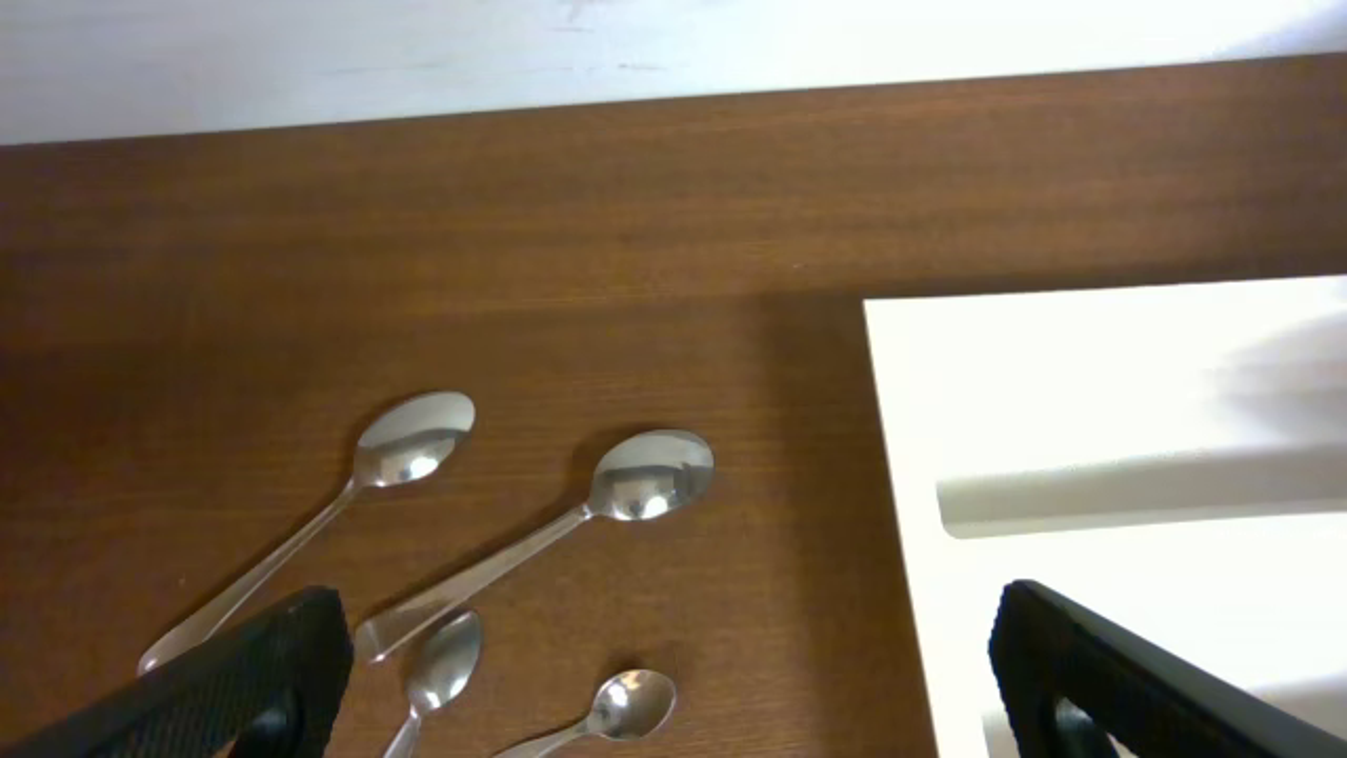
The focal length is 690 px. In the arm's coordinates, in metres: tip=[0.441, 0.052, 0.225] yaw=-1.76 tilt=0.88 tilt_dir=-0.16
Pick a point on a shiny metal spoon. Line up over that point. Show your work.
Shiny metal spoon: at (413, 434)
Going straight down, the gripper lands at: (685, 666)
Error right in the picture ≈ -0.137 m
Error up in the picture ≈ 0.105 m
Picture right, in the arm's axes = (cos(yaw), sin(yaw)) = (cos(-1.76), sin(-1.76)) = (-0.188, -0.982)
Picture up, in the arm's axes = (-sin(yaw), cos(yaw)) = (0.982, -0.188)
Move = error right * picture right + error up * picture up = -0.137 * (-0.188, -0.982) + 0.105 * (0.982, -0.188) = (0.129, 0.115) m
Goal = tip + move = (0.441, 0.052) + (0.129, 0.115) = (0.570, 0.167) m
Length of the move = sqrt(0.129^2 + 0.115^2) = 0.173 m
Lined up before moving (within 0.02 m)? 0.173 >= 0.02, so no
